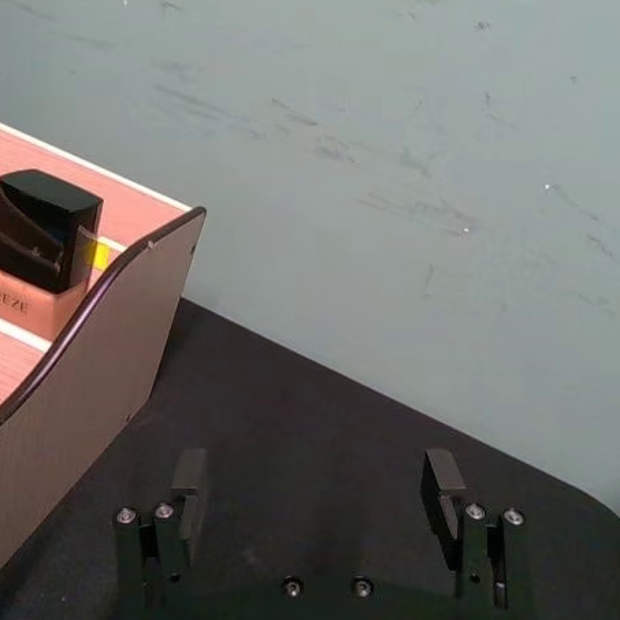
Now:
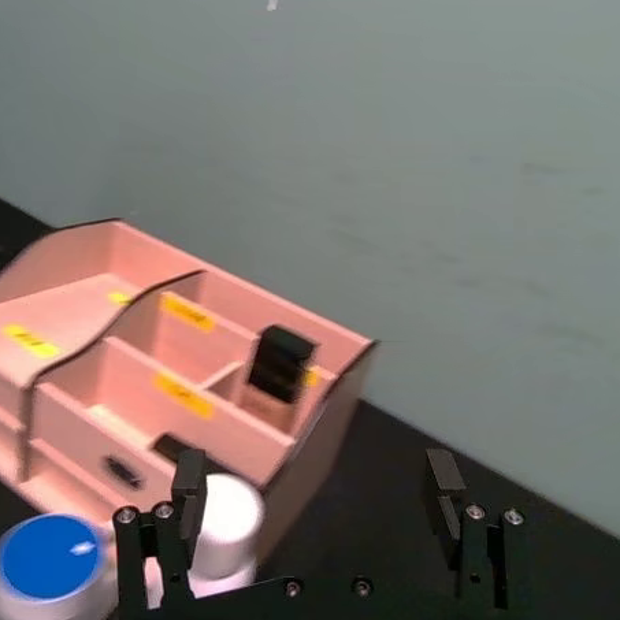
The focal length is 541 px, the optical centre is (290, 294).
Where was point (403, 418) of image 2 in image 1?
[250, 324]
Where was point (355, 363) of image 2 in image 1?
[162, 232]
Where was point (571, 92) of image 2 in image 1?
out of view
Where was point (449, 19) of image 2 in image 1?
out of view
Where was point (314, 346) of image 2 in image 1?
[95, 205]
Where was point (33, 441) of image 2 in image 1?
out of view
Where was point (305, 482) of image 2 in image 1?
[98, 409]
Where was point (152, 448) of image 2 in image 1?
out of view
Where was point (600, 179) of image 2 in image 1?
[486, 7]
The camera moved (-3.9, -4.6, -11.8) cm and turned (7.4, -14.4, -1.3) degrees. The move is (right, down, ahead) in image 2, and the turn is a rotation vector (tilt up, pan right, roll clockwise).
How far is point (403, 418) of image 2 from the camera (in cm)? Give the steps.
Match in image 1: (250, 324)
Lens distortion: small
Corrected for the turn = (250, 324) rotated by (-7.4, 14.4, 1.3) degrees = (386, 397)
Shift in y = 397 - 418 = -21 px
Pixels from centre = 397 - 294 = 103 px
Depth = (focal length * move down - pixels from centre * move ahead) / shift = (541 * (-4.6) - 103 * (-11.8)) / (-21) = (-2488.6 - (-1215.4)) / (-21) = -1273.2 / (-21) = 60.6 cm
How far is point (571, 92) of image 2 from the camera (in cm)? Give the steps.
Match in image 1: out of view, so can't triangulate
Depth by eye: about 44.4 cm
